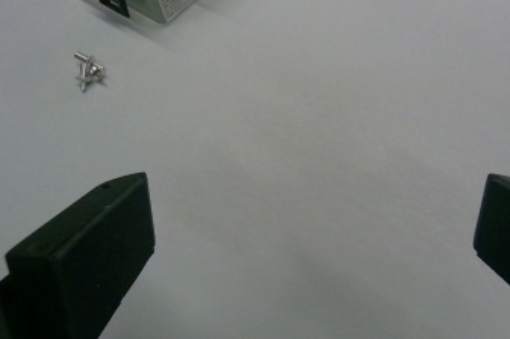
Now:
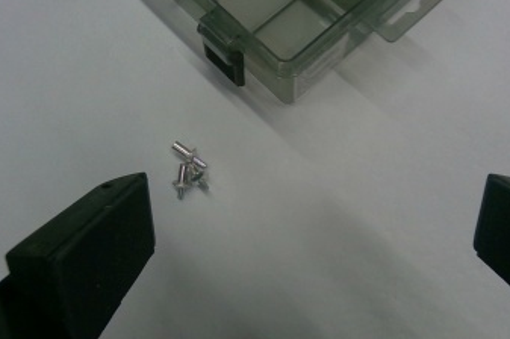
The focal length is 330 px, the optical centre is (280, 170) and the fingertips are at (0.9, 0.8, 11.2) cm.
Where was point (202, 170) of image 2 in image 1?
[99, 69]
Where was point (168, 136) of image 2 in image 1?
[72, 53]
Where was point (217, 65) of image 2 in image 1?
[108, 6]
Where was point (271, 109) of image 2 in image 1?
[151, 30]
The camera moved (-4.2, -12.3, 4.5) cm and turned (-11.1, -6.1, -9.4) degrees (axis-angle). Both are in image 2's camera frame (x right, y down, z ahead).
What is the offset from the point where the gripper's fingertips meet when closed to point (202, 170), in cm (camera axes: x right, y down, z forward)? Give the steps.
Same point in image 1: (99, 69)
Lens distortion: small
Corrected for the turn = (99, 69) rotated by (11.1, 6.1, 9.4) degrees = (153, -26)
Parallax in y = -26 - 170 = -196 px
Pixels from centre = -26 - 170 = -196 px
Depth = (focal length * move down - pixels from centre * move ahead) / parallax = (330 * (-12.3) - (-196) * 4.5) / (-196) = (-4059 - (-882)) / (-196) = -3177 / (-196) = 16.2 cm
Right of the camera = (x - centre x) * depth / focal length = (202 - 280) * 16.2 / 330 = -3.8 cm
Down from the camera = (y - centre y) * depth / focal length = (170 - 170) * 16.2 / 330 = 0.0 cm
From the fingertips = (right, down, depth) - fingertips = (-3.8, 0.0, 16.2) - (0.9, 0.8, 11.2) = (-4.7, -0.8, 5.0) cm
Would the fingertips close on that exact spot? no
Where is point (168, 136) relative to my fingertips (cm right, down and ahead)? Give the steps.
Same point in image 1: (72, 53)
Lens distortion: small
Corrected for the turn = (72, 53) rotated by (11.1, 6.1, 9.4) degrees = (128, -48)
Parallax in y = -48 - 136 = -184 px
Pixels from centre = -48 - 170 = -218 px
Depth = (focal length * move down - pixels from centre * move ahead) / parallax = (330 * (-12.3) - (-218) * 4.5) / (-184) = (-4059 - (-981)) / (-184) = -3078 / (-184) = 16.7 cm
Right of the camera = (x - centre x) * depth / focal length = (168 - 280) * 16.7 / 330 = -5.7 cm
Down from the camera = (y - centre y) * depth / focal length = (136 - 170) * 16.7 / 330 = -1.7 cm
From the fingertips = (right, down, depth) - fingertips = (-5.7, -1.7, 16.7) - (0.9, 0.8, 11.2) = (-6.6, -2.5, 5.5) cm
Would the fingertips close on that exact spot? no
